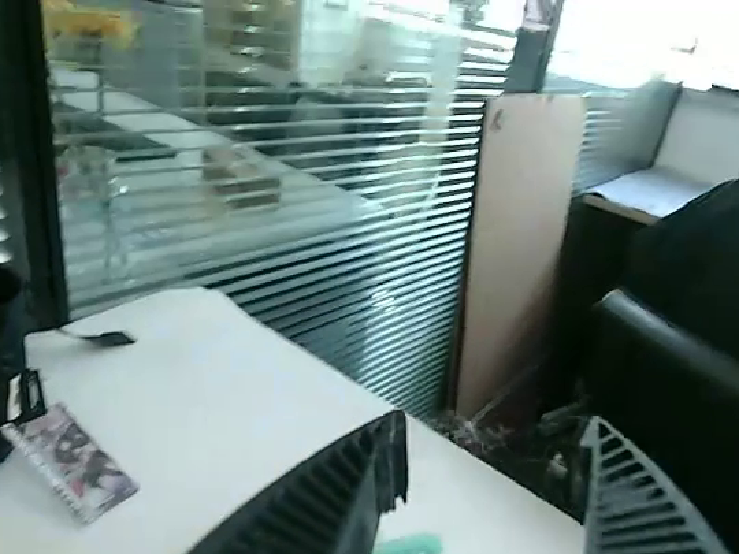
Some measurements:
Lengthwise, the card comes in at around 94 millimetres.
